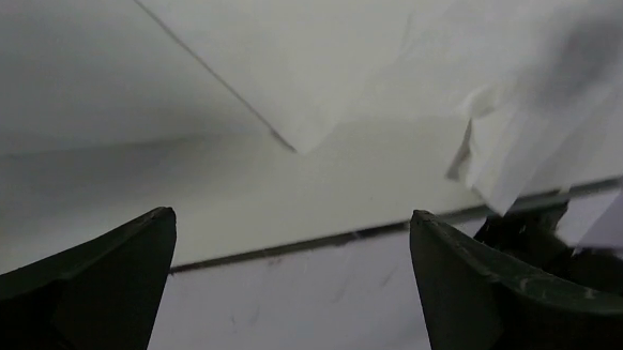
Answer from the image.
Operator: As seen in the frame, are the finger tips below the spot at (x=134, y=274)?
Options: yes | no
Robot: no
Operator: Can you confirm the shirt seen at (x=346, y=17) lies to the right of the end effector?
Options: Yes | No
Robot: Yes
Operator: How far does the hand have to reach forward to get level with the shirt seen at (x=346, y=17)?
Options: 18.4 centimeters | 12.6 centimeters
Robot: 12.6 centimeters
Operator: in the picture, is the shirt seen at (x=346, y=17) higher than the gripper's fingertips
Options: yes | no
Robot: yes
